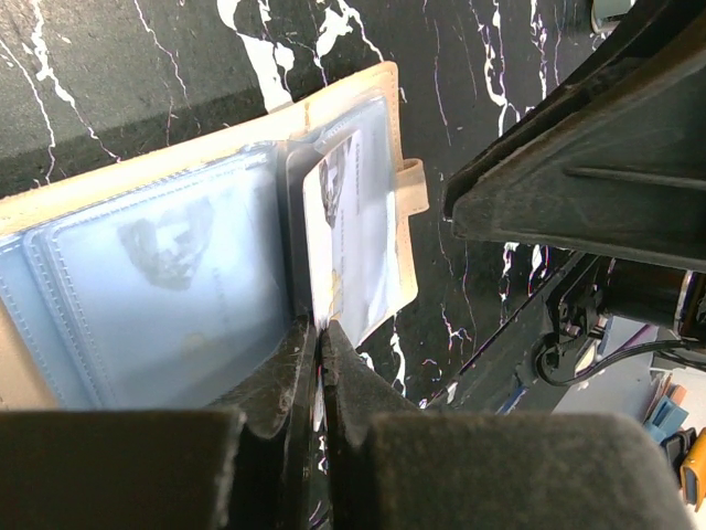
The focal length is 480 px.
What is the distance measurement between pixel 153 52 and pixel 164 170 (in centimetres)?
3.1

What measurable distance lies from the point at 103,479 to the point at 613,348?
1.728ft

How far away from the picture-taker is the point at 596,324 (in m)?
0.421

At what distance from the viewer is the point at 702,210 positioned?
143 mm

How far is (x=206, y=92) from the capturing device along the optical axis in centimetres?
13.5

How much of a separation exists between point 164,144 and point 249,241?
35 millimetres

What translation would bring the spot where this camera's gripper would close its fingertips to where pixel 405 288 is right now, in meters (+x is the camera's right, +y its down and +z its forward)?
(0.034, -0.009, 0.067)

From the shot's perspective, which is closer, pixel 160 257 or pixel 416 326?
pixel 160 257

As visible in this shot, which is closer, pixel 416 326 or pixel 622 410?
pixel 416 326

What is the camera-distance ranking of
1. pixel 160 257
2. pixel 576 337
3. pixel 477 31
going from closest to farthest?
pixel 160 257 → pixel 477 31 → pixel 576 337

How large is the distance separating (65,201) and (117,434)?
0.312ft

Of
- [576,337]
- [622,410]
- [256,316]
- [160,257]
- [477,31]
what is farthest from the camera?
[622,410]

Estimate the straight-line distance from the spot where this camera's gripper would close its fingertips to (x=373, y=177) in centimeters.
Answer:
6.0

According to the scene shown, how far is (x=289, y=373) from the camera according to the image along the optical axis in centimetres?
9.5

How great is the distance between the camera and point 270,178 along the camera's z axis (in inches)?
5.45

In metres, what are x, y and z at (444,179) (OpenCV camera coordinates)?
(0.043, -0.041, 0.230)

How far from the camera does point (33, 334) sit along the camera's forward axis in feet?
0.342

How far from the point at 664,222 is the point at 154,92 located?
0.151 m

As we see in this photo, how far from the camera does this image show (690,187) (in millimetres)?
135

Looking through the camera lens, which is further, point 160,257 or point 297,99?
point 297,99

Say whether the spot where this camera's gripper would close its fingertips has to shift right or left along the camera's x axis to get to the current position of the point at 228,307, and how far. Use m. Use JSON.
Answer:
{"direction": "left", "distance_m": 0.024}

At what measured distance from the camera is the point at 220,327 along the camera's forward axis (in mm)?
135

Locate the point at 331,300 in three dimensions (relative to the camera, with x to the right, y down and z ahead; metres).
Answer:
(-0.007, 0.011, 0.153)

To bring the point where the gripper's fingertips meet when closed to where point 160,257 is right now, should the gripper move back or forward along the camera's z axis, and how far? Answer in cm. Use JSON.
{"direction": "back", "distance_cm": 2.9}

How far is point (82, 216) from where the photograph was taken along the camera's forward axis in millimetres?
106

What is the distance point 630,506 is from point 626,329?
51.0cm

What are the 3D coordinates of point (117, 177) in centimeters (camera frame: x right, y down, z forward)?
(-5.9, -2.2, 11.5)
